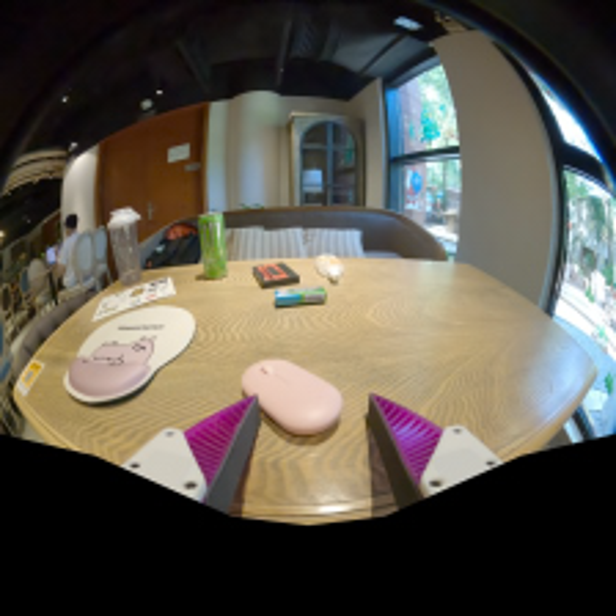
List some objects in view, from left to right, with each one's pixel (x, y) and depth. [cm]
1. mouse pad: [114, 361]; 23.6 cm
2. clear plastic cup: [122, 226]; 45.8 cm
3. brown wooden door: [133, 169]; 219.8 cm
4. white paper card: [160, 287]; 49.5 cm
5. green can: [210, 226]; 46.9 cm
6. striped cushion: [248, 243]; 130.2 cm
7. black and red box: [270, 276]; 48.4 cm
8. glass door cabinet: [325, 152]; 226.9 cm
9. striped cushion: [347, 243]; 132.0 cm
10. brown sofa: [383, 232]; 148.3 cm

